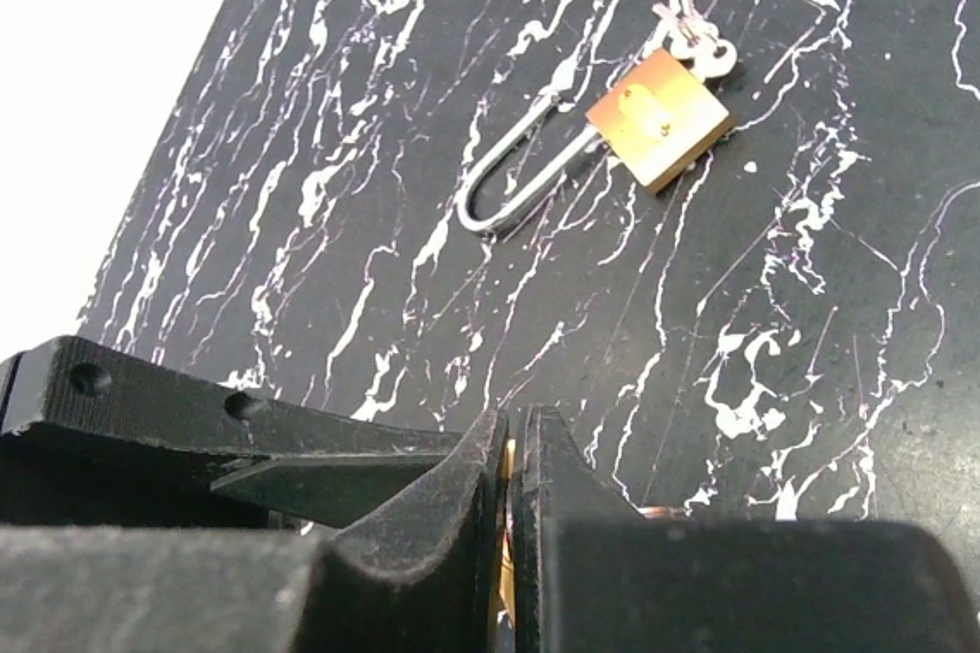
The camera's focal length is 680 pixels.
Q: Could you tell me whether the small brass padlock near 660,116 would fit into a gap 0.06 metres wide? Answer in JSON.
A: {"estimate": true}
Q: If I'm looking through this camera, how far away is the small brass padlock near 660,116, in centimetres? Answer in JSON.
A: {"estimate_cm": 28.6}
